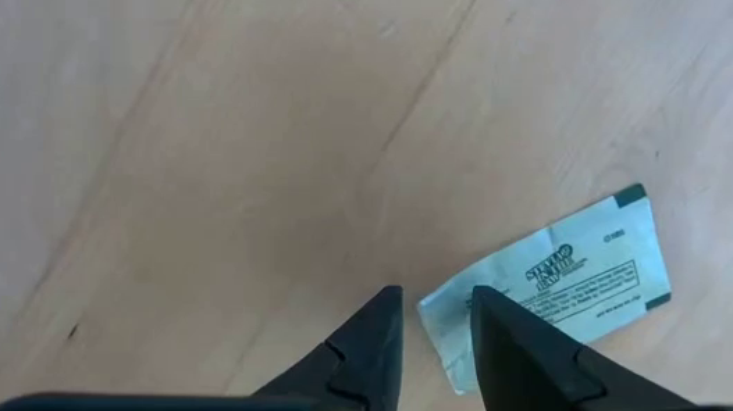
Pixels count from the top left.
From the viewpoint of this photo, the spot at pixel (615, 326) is 10.9 centimetres away.
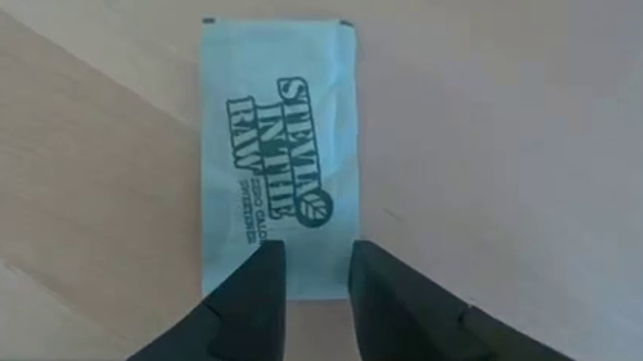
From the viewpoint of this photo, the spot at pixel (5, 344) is 10.1 centimetres away.
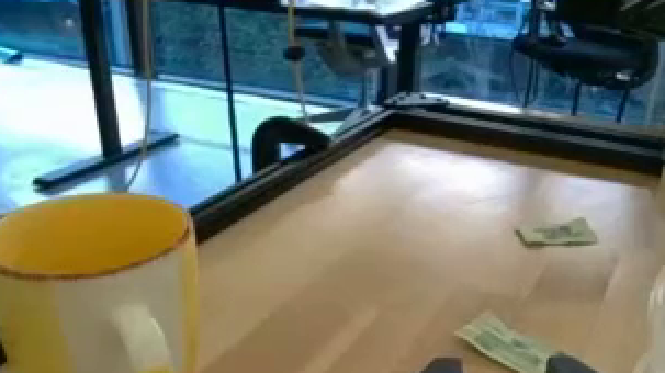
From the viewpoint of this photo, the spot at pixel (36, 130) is 343.3 centimetres away.
